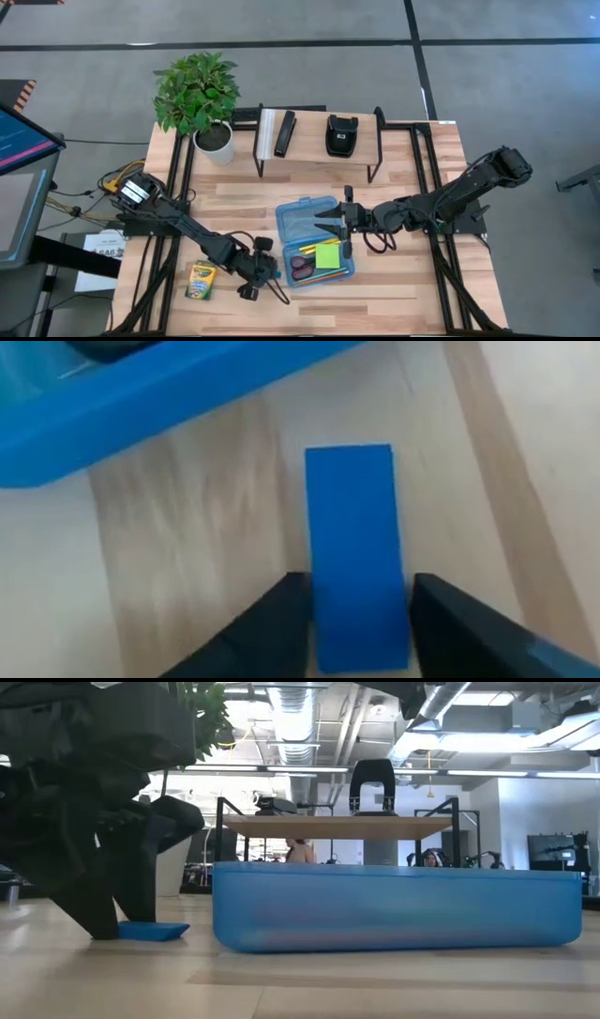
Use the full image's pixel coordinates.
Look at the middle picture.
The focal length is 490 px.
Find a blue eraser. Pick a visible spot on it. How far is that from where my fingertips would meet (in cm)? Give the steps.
Where the fingertips would meet: pixel (360, 595), depth ≈ 11.0 cm
Blue eraser: pixel (354, 542), depth ≈ 10.2 cm
Forward = object depth - fingertip depth = 10.2 - 11.0 = -0.8 cm
Right of the fingertips ≈ -0.2 cm
Down from the fingertips ≈ -1.2 cm
Distance = √(forward² + right² + down²) = √((-0.8)² + (-0.2)² + (-1.2)²) = 1.5 cm
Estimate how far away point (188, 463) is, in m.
0.106
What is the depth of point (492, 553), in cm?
10.1
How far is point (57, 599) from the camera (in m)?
0.102
